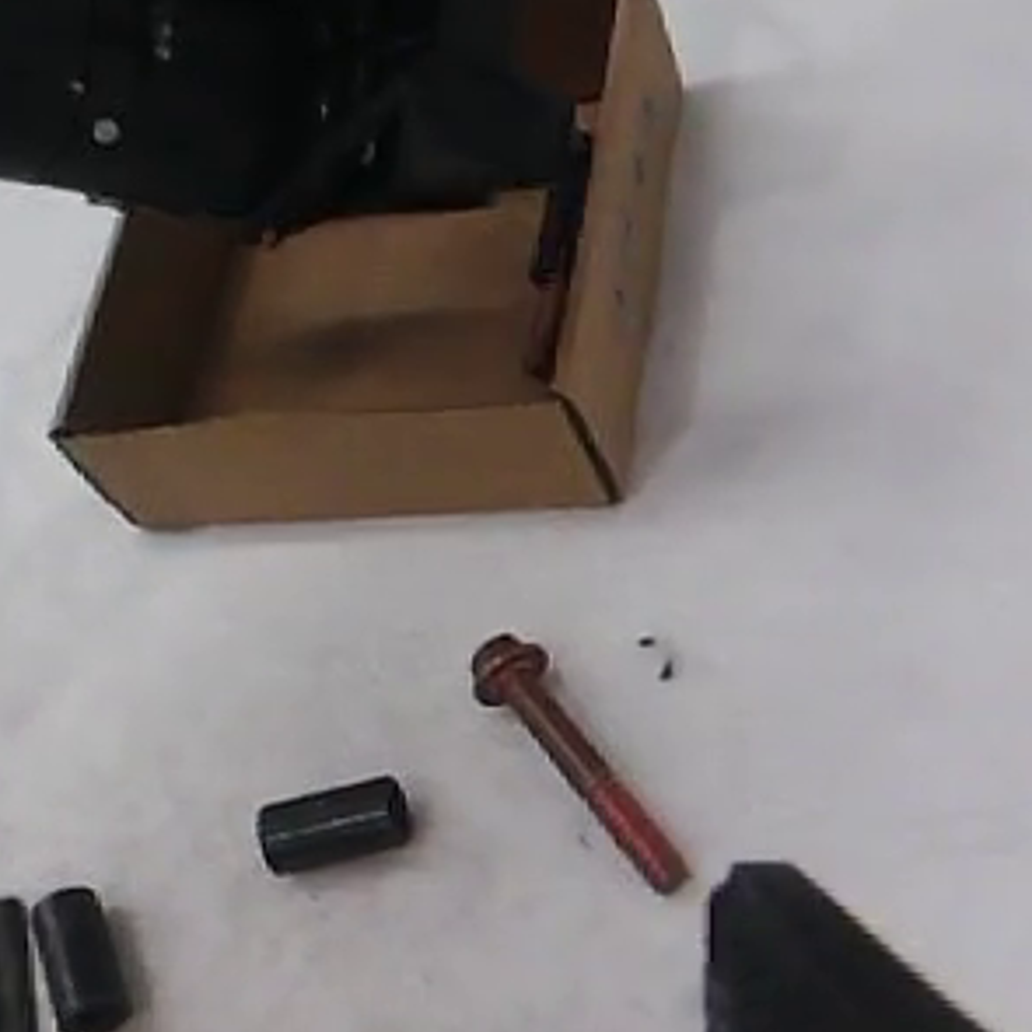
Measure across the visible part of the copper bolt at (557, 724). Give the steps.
Actual span ≈ 6.7 cm
Edge pixels: (484, 645), (688, 866)
Span in pixels = √((688 − 484)² + (866 − 645)²) = 301 px
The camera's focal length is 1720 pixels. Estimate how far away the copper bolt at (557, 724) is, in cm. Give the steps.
Distance = focal length × actual span ÷ span in pixels = 1720 × 6.7 ÷ 301 = 38.3 cm
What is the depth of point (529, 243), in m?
0.47
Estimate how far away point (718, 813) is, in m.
0.37
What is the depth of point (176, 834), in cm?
42.0
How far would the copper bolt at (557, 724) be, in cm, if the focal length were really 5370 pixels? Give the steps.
Distance = focal length × actual span ÷ span in pixels = 5370 × 6.7 ÷ 301 = 119.5 cm
